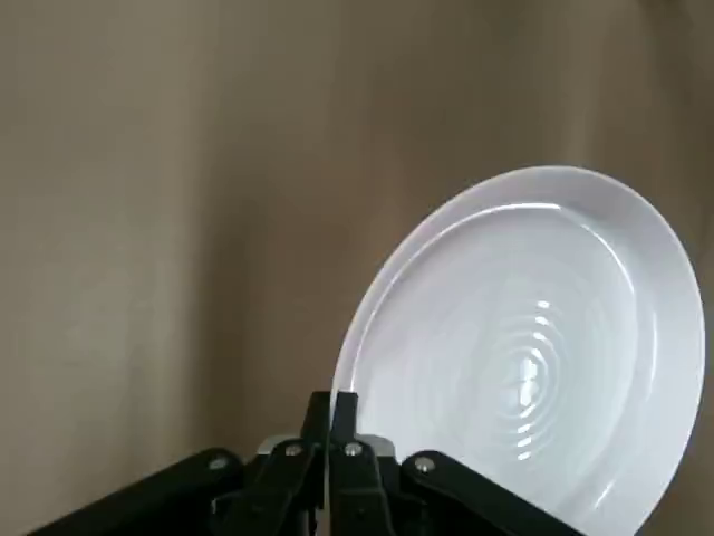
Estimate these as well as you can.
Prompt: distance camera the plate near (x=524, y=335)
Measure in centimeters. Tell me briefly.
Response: Around 19.1 centimeters.

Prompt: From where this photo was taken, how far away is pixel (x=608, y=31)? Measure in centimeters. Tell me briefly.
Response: Its depth is about 46.1 centimeters.

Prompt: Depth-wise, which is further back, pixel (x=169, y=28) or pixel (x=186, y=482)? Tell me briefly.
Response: My answer is pixel (x=169, y=28).

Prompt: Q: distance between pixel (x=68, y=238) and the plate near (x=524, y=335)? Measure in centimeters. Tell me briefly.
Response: Around 37.3 centimeters, point to point.

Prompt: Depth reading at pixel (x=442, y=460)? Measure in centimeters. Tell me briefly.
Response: It's 10.2 centimeters away.

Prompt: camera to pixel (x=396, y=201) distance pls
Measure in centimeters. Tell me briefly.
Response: Roughly 43.4 centimeters.

